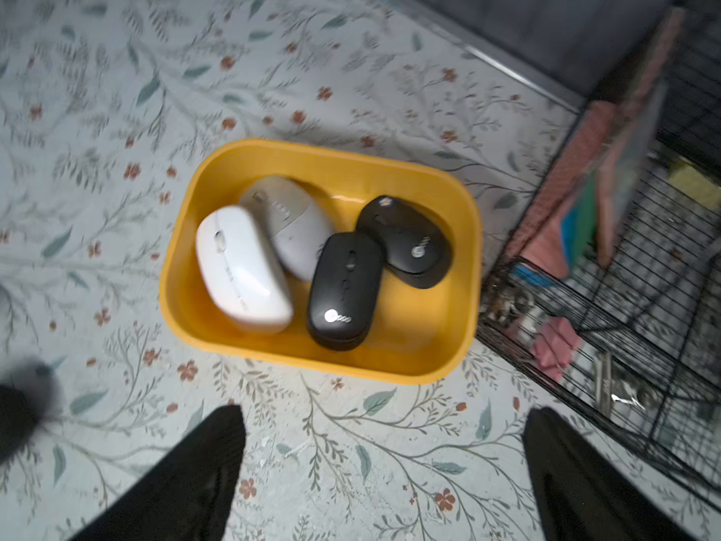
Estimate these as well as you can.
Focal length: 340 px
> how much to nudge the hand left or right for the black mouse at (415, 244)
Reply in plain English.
From here, 22 millimeters right.
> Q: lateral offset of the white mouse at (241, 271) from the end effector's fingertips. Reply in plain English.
119 millimeters left to line up with the white mouse at (241, 271).
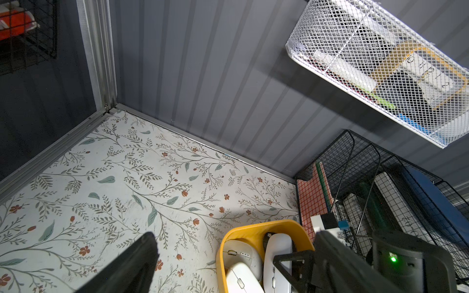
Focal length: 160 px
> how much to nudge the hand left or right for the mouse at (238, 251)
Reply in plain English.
From here, 10 millimeters right.
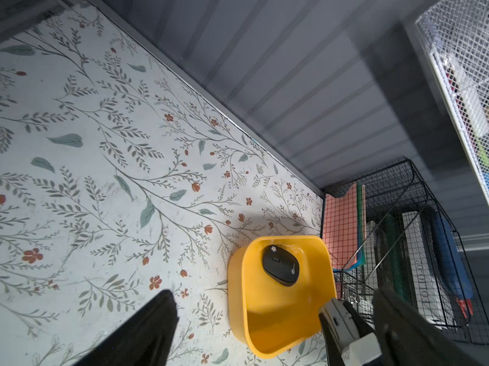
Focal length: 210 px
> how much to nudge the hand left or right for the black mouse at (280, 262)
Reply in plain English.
From here, 16 millimeters right.
